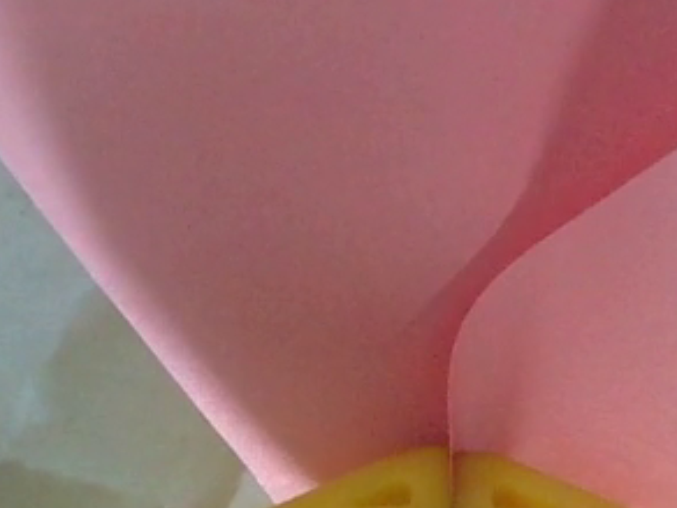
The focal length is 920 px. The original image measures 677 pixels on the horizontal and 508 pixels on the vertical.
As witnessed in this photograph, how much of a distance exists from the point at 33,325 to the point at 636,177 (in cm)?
6.2

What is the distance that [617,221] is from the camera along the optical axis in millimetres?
94

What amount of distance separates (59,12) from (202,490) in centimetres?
4.9

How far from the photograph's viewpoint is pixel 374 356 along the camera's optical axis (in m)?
0.10

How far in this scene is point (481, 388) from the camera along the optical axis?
0.10 m

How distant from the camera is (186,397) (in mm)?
95

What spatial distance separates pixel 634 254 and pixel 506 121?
0.79 inches

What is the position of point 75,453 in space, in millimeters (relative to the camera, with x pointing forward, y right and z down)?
(96, -26, 19)

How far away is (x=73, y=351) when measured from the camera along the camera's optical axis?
0.306ft

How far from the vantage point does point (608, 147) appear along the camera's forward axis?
92mm

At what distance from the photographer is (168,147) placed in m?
0.09

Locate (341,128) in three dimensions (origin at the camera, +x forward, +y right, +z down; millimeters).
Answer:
(90, 0, -12)

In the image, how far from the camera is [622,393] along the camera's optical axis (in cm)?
9.8

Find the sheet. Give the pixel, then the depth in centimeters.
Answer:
[300,22], 8.7 centimeters
